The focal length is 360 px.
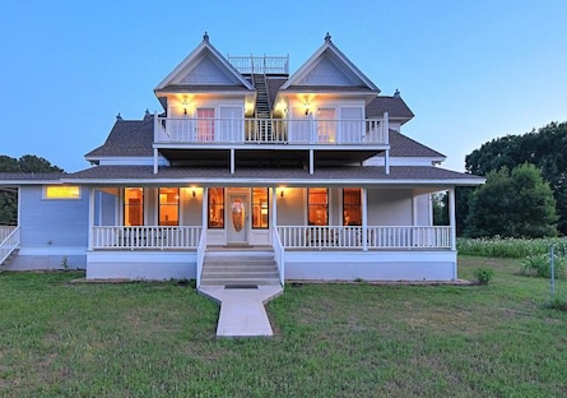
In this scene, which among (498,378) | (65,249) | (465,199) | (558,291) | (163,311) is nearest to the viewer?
(498,378)

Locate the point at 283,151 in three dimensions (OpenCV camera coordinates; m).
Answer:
(-0.07, -1.81, 13.98)

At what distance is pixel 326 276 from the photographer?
11944mm

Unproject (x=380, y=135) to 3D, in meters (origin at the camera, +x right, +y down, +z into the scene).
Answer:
(3.43, -2.29, 13.83)

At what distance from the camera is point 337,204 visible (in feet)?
47.7

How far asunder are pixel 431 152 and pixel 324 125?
4.44 m

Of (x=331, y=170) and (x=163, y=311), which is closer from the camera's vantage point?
(x=163, y=311)

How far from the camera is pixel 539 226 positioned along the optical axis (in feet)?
109

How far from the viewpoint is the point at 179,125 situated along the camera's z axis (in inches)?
522

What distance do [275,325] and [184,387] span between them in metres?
2.96

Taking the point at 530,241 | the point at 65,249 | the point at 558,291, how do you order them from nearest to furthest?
the point at 558,291
the point at 65,249
the point at 530,241

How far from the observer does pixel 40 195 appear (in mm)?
13051

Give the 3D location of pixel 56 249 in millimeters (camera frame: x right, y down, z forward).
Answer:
(-8789, 1940, 13065)

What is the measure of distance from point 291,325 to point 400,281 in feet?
21.4

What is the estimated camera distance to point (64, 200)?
13221 mm

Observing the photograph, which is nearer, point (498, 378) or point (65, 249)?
point (498, 378)

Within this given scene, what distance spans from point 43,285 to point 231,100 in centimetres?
912

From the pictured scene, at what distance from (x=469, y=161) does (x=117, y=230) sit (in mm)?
53705

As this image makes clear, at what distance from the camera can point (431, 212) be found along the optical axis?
52.0ft

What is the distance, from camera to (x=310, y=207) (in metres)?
14.4

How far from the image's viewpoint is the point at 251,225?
13866 mm

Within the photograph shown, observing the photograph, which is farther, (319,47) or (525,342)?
(319,47)

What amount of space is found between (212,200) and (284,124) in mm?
4030
